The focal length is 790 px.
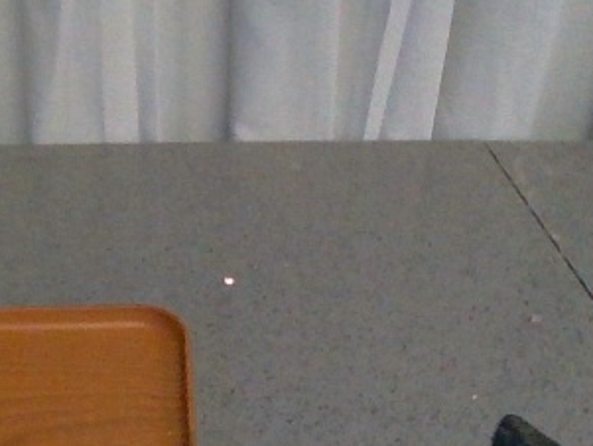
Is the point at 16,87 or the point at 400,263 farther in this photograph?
the point at 16,87

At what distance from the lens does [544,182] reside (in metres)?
0.703

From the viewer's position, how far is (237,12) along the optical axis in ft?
2.181

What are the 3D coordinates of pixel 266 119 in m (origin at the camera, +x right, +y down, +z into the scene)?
(-0.029, -0.092, 0.712)

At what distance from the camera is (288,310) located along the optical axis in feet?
1.684

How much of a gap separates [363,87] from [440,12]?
0.286 feet

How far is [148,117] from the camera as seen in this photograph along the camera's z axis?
2.319 ft

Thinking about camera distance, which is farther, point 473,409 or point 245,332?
point 245,332

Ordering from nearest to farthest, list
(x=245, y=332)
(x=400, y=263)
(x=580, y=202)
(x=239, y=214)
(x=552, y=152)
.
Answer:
1. (x=245, y=332)
2. (x=400, y=263)
3. (x=239, y=214)
4. (x=580, y=202)
5. (x=552, y=152)

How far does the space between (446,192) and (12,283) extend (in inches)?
14.05

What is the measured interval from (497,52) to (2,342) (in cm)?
47.7

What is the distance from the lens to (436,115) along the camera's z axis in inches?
29.17

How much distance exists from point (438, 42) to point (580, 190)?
0.169 m

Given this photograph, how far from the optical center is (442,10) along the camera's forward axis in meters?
0.668

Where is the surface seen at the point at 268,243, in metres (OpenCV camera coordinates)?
(-0.022, 0.016, 0.584)

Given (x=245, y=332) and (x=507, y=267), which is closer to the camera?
(x=245, y=332)

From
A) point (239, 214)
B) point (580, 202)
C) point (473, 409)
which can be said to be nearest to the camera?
point (473, 409)

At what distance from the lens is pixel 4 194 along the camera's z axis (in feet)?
2.023

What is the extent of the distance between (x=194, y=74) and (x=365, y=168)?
17.2 centimetres

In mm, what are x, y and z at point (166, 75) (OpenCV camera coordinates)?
(-116, -130, 691)

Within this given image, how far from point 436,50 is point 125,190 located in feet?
0.936

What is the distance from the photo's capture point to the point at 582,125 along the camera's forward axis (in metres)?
0.796

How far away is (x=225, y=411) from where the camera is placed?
0.429 m
